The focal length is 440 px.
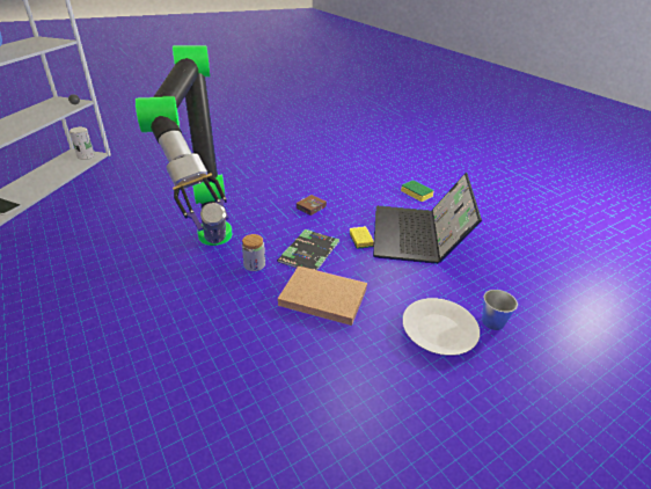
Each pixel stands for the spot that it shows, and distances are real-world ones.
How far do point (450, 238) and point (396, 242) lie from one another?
0.173 m

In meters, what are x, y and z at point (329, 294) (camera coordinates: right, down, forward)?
(0.013, 0.139, 1.223)

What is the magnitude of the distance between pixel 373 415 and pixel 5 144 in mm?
1423

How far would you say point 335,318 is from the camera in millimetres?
1174

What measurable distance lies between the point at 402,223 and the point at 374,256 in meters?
0.221

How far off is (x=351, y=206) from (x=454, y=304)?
0.599m

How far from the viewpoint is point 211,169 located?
4.348 ft

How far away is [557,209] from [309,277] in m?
1.061

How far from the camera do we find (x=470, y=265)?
139.0 centimetres

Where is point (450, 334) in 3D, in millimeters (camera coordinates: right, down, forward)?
(326, 234, 1150)

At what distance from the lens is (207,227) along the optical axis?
99.6cm

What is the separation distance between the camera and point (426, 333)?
3.776 feet

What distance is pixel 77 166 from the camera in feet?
6.009

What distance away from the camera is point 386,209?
1.630 meters

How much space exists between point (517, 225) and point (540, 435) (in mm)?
846

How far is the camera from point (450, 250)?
53.39 inches

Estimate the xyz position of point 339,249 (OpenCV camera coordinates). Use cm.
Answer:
(4.9, 1.7, 143.9)

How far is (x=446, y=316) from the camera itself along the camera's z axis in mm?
1200
